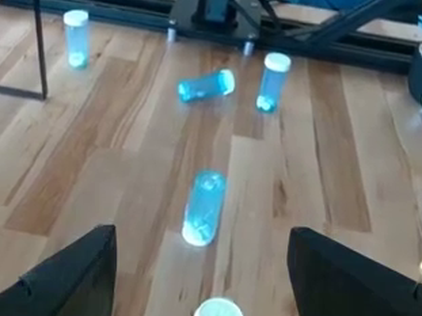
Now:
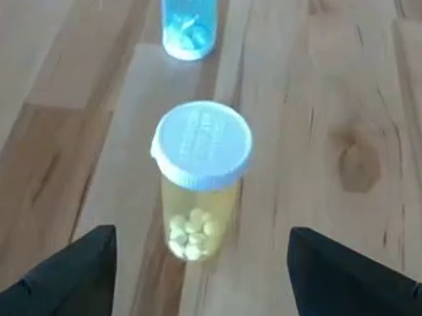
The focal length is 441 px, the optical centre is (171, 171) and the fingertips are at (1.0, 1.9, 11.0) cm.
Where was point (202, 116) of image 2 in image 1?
[220, 308]
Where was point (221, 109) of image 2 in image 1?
[228, 303]
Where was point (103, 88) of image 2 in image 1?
[146, 260]
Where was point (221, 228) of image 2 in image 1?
out of view
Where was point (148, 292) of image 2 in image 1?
out of view
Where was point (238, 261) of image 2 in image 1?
out of view
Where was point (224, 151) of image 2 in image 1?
out of view
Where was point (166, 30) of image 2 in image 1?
[185, 225]
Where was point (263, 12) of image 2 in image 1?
[245, 214]
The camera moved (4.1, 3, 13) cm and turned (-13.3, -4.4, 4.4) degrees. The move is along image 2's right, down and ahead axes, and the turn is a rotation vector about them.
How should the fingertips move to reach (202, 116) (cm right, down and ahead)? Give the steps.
In image 1: (220, 308)
Lens distortion: small
Without the rotation = (220, 308) rotated by (13.3, 4.4, -4.4) degrees = (258, 197)
Disparity in y = 197 - 116 = 81 px
Pixels from centre = 197 - 171 = 26 px
Depth = (focal length · move down - pixels from centre · move ahead) / disparity = (441 · 3 - 26 · 13) / 81 = (1323 - 338) / 81 = 985 / 81 = 12.2 cm
Right of the camera = (x - centre x) · depth / focal length = (202 - 171) · 12.2 / 441 = 0.9 cm
Down from the camera = (y - centre y) · depth / focal length = (116 - 171) · 12.2 / 441 = -1.5 cm
Offset = (right, down, depth) - fingertips = (0.9, -1.5, 12.2) - (1.0, 1.9, 11.0) = (-0.1, -3.4, 1.2) cm
Would the fingertips close on that exact spot? no
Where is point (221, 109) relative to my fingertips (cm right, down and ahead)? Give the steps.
In image 1: (228, 303)
Lens distortion: small
Without the rotation = (228, 303) rotated by (13.3, 4.4, -4.4) degrees = (266, 192)
Disparity in y = 192 - 109 = 83 px
Pixels from centre = 192 - 171 = 21 px
Depth = (focal length · move down - pixels from centre · move ahead) / disparity = (441 · 3 - 21 · 13) / 83 = (1323 - 273) / 83 = 1050 / 83 = 12.7 cm
Right of the camera = (x - centre x) · depth / focal length = (221 - 171) · 12.7 / 441 = 1.4 cm
Down from the camera = (y - centre y) · depth / focal length = (109 - 171) · 12.7 / 441 = -1.8 cm
Offset = (right, down, depth) - fingertips = (1.4, -1.8, 12.7) - (1.0, 1.9, 11.0) = (0.4, -3.7, 1.7) cm
Would the fingertips close on that exact spot? no
